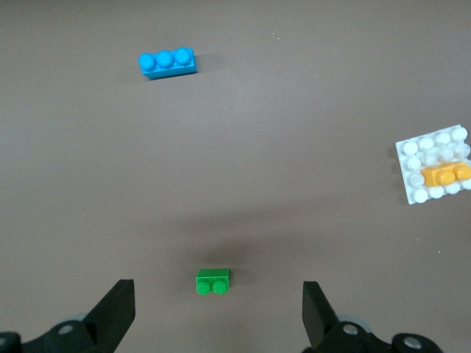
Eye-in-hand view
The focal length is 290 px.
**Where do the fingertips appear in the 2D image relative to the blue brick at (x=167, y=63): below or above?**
below

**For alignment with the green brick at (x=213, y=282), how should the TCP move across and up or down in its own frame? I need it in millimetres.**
left by 36mm; down by 167mm

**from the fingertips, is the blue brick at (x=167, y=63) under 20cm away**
no

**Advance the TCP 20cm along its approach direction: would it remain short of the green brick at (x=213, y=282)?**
yes

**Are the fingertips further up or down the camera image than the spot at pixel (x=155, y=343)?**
up

